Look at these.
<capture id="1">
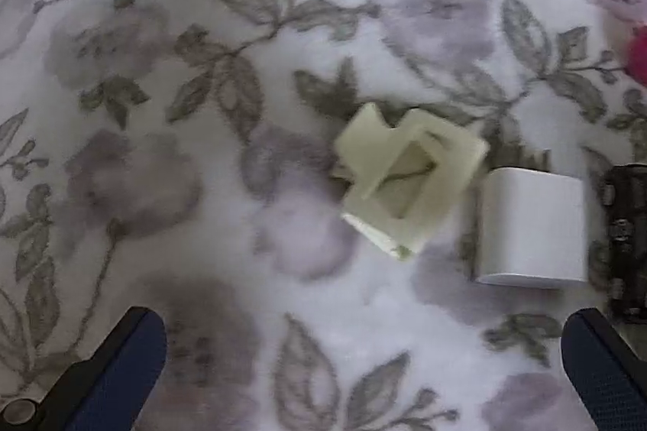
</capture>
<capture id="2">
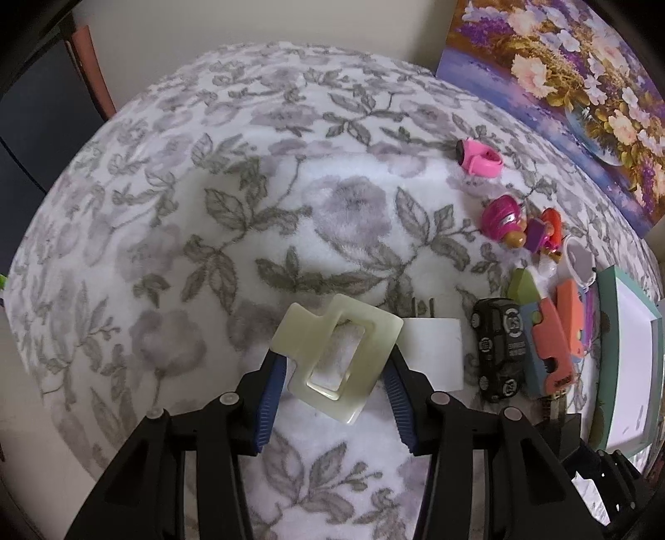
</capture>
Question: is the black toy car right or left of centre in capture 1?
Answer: Right.

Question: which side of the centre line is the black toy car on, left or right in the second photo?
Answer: Right.

